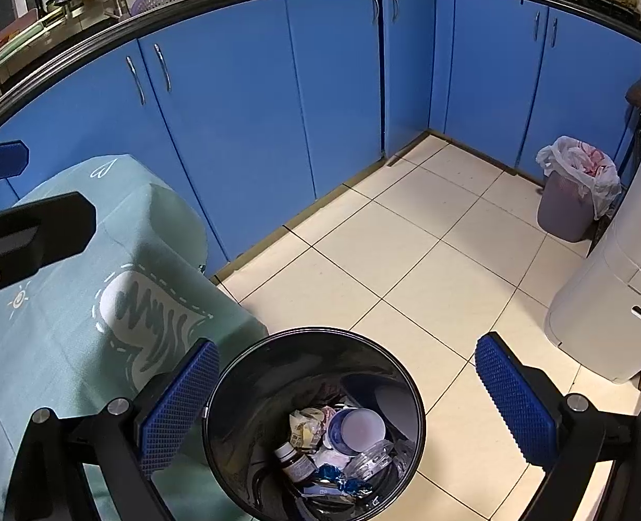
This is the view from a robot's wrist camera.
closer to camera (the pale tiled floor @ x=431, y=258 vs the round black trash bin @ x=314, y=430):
The round black trash bin
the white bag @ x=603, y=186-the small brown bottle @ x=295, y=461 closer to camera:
The small brown bottle
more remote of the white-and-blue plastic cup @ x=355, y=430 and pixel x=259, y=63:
Pixel x=259, y=63
